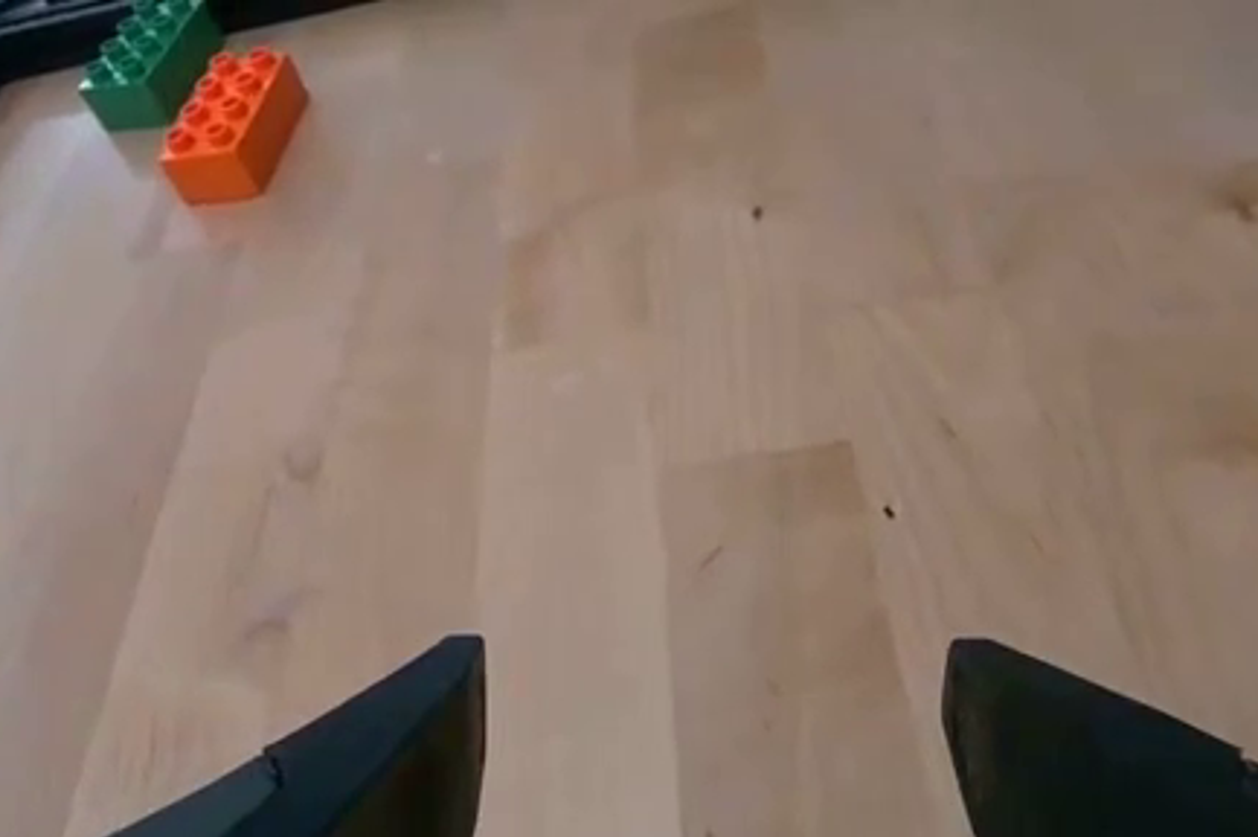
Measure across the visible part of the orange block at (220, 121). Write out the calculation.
Physical span ≈ 3.7 cm
Opposite edges: (187, 104), (280, 151)
Span in the image = sqrt((280 - 187)^2 + (151 - 104)^2) = 104 px
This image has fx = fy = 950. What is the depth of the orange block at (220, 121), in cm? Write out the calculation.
Depth = focal length * physical span / span in the image = 950 * 3.7 / 104 = 33.8 cm
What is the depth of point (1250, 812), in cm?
6.5
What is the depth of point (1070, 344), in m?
0.235
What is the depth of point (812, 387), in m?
0.242
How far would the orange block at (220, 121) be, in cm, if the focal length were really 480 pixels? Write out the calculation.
Depth = focal length * physical span / span in the image = 480 * 3.7 / 104 = 17.1 cm
